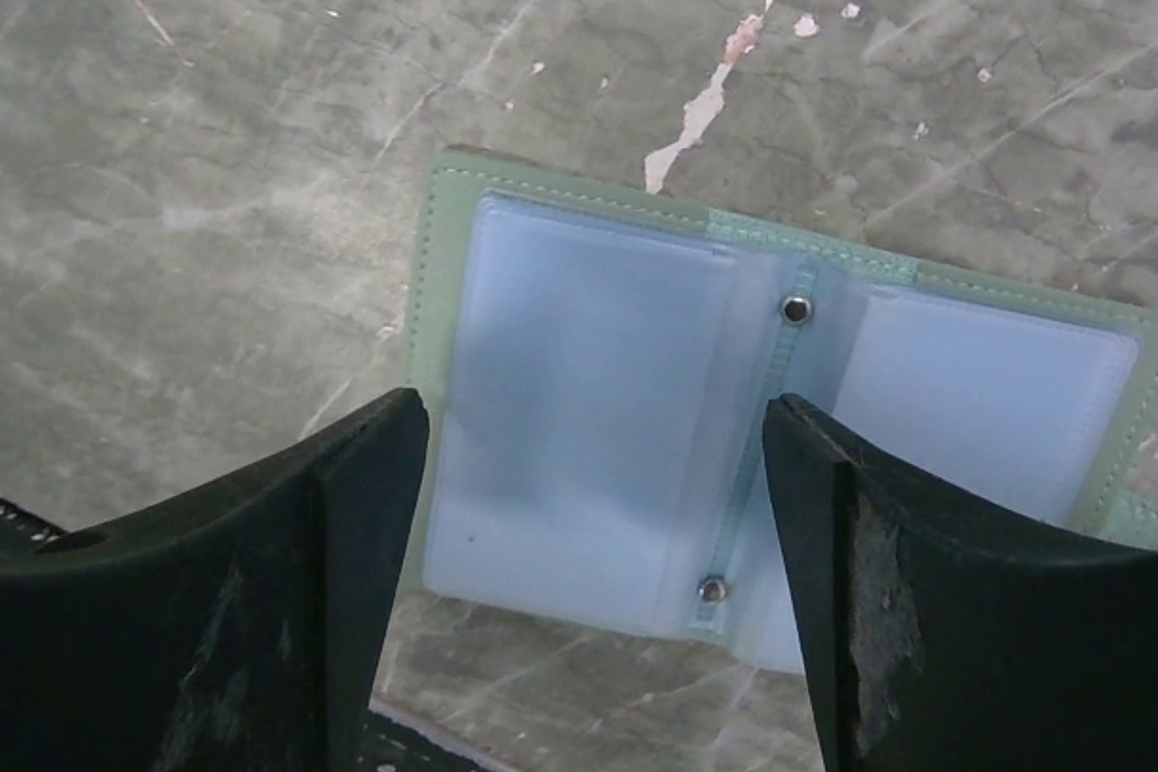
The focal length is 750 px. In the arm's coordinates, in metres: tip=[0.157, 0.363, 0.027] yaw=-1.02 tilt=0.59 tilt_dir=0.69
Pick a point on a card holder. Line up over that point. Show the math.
Card holder: pixel (618, 343)
Where the gripper would land: (613, 378)
Offset right in the image: about 0.001 m
Offset up in the image: about 0.009 m
Image right, in the arm's axes = (cos(yaw), sin(yaw)) = (cos(-1.02), sin(-1.02)) = (0.523, -0.852)
Image up, in the arm's axes = (-sin(yaw), cos(yaw)) = (0.852, 0.523)
Move = offset right * image right + offset up * image up = 0.001 * (0.523, -0.852) + 0.009 * (0.852, 0.523) = (0.008, 0.004) m
Target = tip + move = (0.157, 0.363) + (0.008, 0.004) = (0.165, 0.367) m
Distance to move = sqrt(0.008^2 + 0.004^2) = 0.009 m
Lined up already (within 0.02 m)? 0.009 < 0.02, so yes
